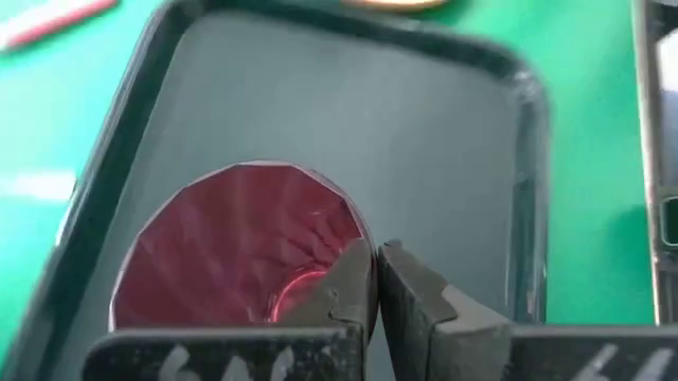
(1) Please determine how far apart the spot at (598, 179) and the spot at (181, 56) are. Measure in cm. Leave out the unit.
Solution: 39.2
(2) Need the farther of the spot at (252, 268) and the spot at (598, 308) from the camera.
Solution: spot at (598, 308)
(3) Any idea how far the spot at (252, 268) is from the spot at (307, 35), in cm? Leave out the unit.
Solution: 25.1
